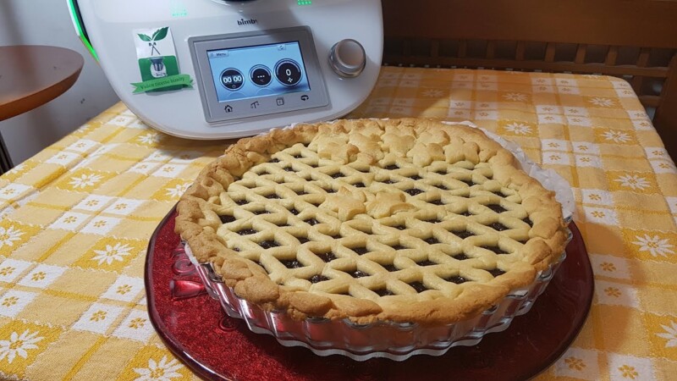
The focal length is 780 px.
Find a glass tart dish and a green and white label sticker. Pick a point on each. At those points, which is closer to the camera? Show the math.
Glass tart dish: pixel (372, 237), depth: about 58.2 cm
Green and white label sticker: pixel (158, 62), depth: about 77.4 cm
Compare the depths: 58.2 < 77.4
Closer to the camera: glass tart dish
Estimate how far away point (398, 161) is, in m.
0.681
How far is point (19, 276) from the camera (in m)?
0.615
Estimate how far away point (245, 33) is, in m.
0.798
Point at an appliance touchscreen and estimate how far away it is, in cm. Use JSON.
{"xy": [258, 71], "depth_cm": 78.8}
